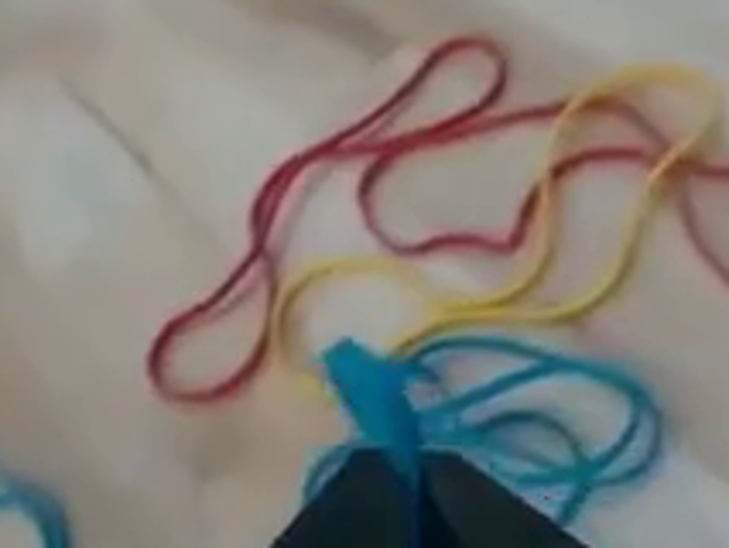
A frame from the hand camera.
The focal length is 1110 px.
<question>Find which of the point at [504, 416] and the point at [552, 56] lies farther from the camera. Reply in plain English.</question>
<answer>Looks like the point at [552, 56].</answer>
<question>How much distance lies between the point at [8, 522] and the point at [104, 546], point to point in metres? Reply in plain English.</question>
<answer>~0.035 m</answer>
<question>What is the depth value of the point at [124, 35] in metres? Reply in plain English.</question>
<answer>Roughly 0.392 m from the viewpoint.</answer>
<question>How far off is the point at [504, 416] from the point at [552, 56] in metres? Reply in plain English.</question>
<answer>Estimated: 0.110 m.</answer>
